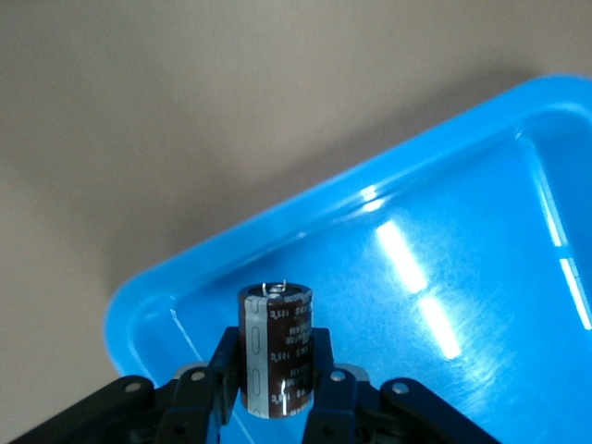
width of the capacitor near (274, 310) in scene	2.7 centimeters
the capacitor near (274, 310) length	5.0 centimeters
